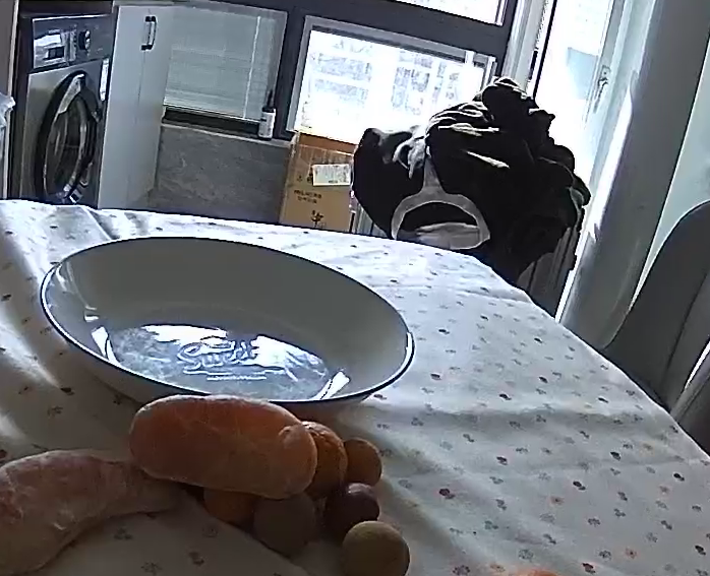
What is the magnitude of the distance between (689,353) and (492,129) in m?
0.539

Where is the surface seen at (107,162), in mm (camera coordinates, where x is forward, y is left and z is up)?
(2374, 793, 432)

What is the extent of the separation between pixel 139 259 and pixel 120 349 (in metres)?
0.087

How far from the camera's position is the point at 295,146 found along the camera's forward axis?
269.2 cm

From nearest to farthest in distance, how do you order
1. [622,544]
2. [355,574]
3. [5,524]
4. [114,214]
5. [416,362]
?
[5,524]
[355,574]
[622,544]
[416,362]
[114,214]

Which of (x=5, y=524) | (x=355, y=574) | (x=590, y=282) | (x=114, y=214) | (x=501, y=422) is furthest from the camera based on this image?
(x=590, y=282)

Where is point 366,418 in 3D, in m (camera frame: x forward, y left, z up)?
(0.411, -0.007, -0.071)

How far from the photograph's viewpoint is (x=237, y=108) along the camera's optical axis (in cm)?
302.3

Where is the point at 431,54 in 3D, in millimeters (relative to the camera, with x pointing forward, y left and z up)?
(2923, -326, 936)

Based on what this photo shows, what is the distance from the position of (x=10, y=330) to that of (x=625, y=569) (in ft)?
1.178

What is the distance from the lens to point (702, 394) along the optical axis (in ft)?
3.388

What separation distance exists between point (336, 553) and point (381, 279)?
1.113 feet

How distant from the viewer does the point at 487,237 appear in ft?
4.567

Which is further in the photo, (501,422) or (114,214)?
(114,214)

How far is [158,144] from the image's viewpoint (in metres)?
2.888

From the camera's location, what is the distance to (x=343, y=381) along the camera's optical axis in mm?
425

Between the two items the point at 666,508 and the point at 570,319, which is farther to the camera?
the point at 570,319

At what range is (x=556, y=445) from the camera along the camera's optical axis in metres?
0.436

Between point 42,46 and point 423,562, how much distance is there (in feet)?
5.722

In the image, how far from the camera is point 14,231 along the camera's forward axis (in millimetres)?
526

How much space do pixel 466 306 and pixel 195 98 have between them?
2.632 meters

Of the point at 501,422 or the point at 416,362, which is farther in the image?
the point at 416,362

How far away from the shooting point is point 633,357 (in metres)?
1.407
